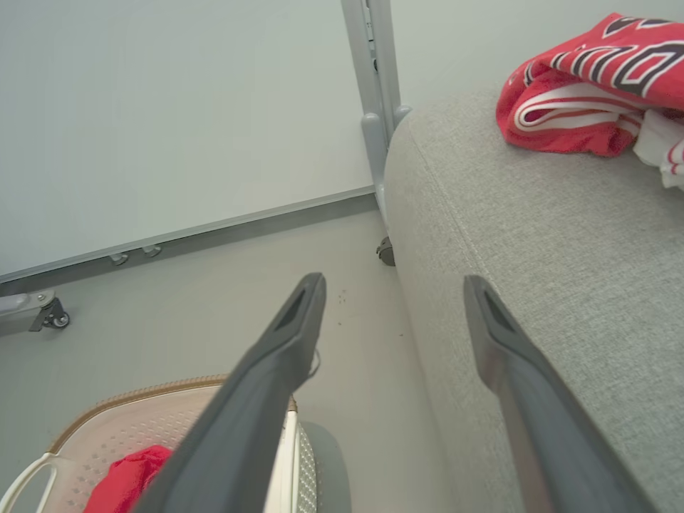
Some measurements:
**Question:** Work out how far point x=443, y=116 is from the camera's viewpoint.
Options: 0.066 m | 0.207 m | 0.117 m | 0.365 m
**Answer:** 0.365 m

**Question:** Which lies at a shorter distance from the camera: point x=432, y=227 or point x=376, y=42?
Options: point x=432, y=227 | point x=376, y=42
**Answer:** point x=432, y=227

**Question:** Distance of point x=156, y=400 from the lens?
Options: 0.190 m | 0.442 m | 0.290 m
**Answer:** 0.442 m

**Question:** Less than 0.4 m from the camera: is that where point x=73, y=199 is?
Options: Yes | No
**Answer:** No

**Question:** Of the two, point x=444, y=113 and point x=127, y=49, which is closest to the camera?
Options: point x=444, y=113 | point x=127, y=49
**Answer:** point x=444, y=113

